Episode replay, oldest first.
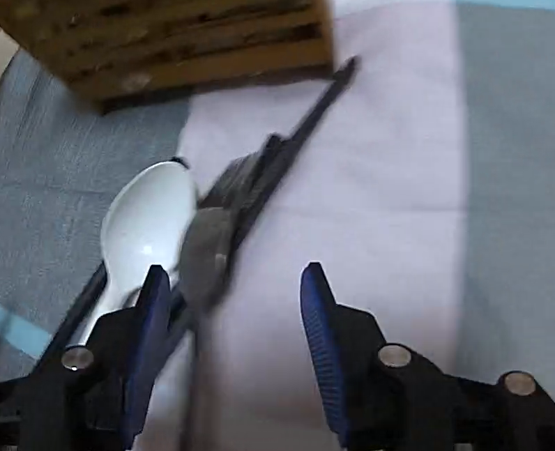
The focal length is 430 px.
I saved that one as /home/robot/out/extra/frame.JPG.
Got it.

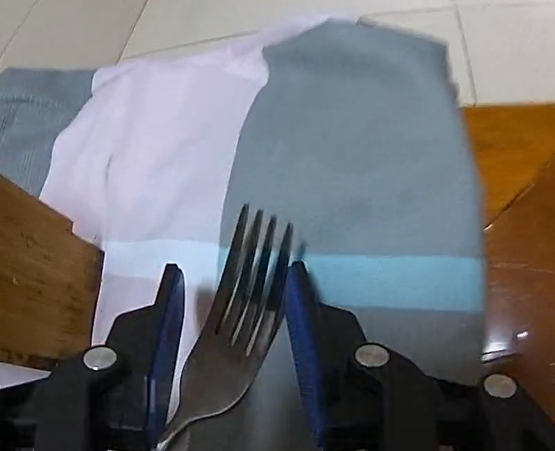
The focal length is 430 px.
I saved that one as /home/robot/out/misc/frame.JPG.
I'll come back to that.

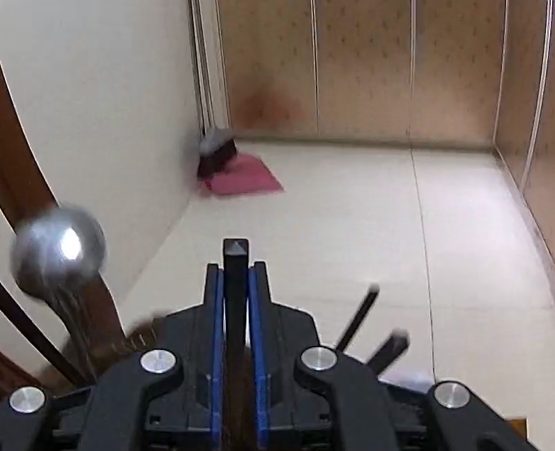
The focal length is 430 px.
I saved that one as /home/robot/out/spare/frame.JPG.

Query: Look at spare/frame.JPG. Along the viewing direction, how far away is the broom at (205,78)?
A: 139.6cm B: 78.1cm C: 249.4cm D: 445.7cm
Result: A
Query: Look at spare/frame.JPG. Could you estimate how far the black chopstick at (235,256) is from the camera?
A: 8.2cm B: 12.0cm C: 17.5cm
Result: B
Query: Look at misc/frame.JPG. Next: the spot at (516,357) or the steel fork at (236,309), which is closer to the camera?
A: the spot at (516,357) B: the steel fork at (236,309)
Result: A
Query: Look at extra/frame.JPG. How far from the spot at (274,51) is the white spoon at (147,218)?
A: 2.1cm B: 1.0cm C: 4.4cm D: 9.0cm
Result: D
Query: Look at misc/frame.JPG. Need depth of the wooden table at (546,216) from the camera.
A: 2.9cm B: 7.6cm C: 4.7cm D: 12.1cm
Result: D
